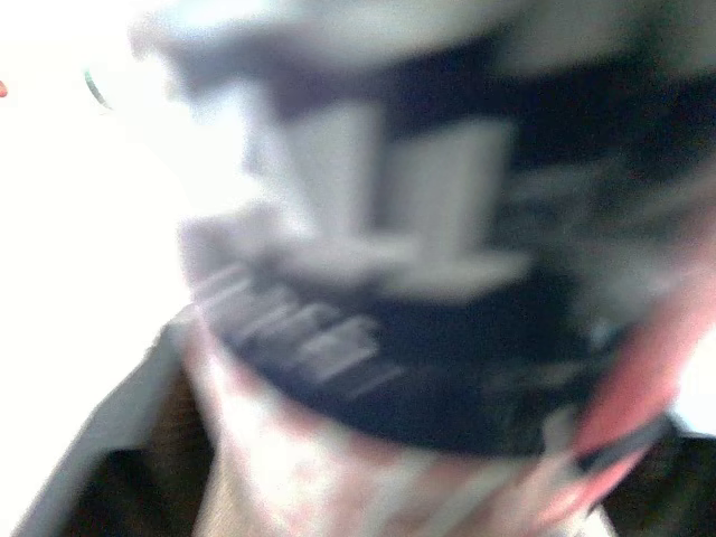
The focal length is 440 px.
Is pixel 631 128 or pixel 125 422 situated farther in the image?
pixel 125 422

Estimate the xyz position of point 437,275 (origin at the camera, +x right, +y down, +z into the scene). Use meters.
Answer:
(0.006, 0.001, 0.035)

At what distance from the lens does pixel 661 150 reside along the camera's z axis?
3.2 cm

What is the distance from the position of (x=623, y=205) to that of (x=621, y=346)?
0.015m

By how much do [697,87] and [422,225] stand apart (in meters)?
0.022

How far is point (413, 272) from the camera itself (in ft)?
0.115

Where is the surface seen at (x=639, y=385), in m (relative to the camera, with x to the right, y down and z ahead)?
(0.029, 0.012, 0.045)

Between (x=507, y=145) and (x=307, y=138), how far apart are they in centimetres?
1.5

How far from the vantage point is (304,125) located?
0.035 m

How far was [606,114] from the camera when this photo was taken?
0.029 meters

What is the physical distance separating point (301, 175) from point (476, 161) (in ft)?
0.046

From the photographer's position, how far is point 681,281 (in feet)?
0.129

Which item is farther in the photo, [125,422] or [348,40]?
[125,422]

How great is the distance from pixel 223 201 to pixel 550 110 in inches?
1.13

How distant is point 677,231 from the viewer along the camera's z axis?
37mm

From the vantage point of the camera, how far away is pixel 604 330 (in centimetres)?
4.0

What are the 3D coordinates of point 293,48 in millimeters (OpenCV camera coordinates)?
(-5, -16, 31)

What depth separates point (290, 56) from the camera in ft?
0.105

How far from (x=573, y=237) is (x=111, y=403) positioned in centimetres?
6.2

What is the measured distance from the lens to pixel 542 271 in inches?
1.40
